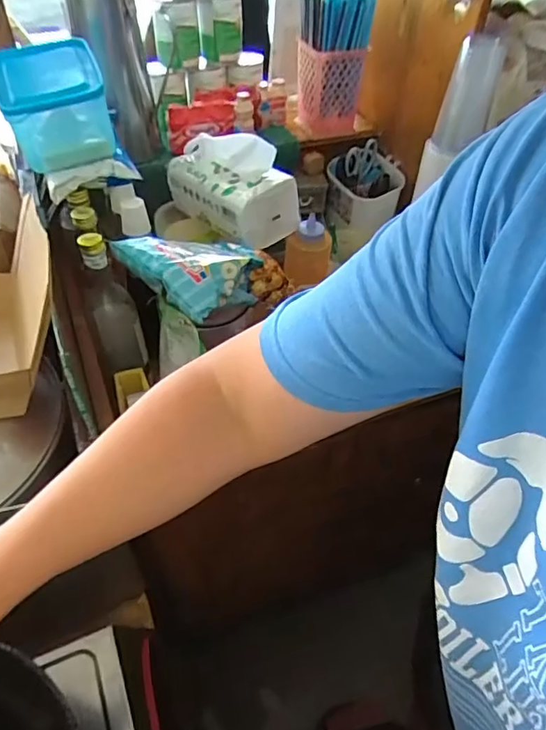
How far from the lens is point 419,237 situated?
0.942 feet

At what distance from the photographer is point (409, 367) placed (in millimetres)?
309

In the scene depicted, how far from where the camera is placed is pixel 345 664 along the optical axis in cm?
150.0

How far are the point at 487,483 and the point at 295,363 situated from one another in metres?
0.134

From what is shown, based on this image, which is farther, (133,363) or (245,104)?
(245,104)

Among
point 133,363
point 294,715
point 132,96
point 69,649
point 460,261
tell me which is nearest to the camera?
point 460,261

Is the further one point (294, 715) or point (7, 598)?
point (294, 715)

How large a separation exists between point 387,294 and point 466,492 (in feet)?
0.416

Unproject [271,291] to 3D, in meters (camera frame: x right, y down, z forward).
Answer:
(-0.002, -0.097, 0.684)

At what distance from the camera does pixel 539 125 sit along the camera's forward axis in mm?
249

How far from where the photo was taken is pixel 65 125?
65.9 cm

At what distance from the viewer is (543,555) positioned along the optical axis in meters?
0.274

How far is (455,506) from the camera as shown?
0.318m

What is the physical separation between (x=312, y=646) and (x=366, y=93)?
1.445 metres

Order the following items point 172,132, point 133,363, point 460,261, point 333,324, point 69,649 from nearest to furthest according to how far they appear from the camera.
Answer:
point 460,261 < point 333,324 < point 69,649 < point 133,363 < point 172,132

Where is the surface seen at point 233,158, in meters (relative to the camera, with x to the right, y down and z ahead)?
(-0.056, -0.293, 0.734)

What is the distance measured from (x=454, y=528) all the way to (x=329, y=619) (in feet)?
4.511

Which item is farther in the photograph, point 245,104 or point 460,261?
point 245,104

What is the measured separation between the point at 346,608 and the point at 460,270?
1.473 meters

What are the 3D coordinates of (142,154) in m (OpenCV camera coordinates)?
(-0.287, -0.461, 1.137)

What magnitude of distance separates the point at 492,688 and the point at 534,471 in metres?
0.178

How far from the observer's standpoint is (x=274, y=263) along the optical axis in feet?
2.210

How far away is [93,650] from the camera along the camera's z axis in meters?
0.582
